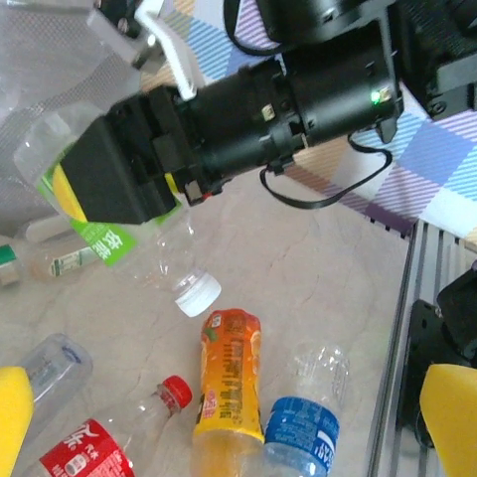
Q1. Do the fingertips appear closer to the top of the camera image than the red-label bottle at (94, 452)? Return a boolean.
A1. True.

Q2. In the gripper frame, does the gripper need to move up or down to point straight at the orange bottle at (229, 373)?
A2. In the gripper frame, pointing straight at the orange bottle at (229, 373) requires the gripper to move down.

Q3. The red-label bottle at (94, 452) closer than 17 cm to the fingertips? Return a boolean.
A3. false

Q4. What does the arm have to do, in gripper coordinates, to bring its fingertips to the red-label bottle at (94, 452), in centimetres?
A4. Using the gripper's own axes, the move from the fingertips to the red-label bottle at (94, 452) is 9.4 cm left, 19.3 cm down and 11.9 cm forward.

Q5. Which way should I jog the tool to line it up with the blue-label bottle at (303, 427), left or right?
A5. Easy: right.

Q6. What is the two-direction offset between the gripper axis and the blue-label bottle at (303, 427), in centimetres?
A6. The gripper should go 6.9 cm right and 22.0 cm down.

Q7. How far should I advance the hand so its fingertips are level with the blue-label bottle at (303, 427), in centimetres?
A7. About 16.1 cm.

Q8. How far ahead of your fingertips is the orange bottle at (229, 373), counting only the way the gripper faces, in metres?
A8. I'd say 0.198 m.

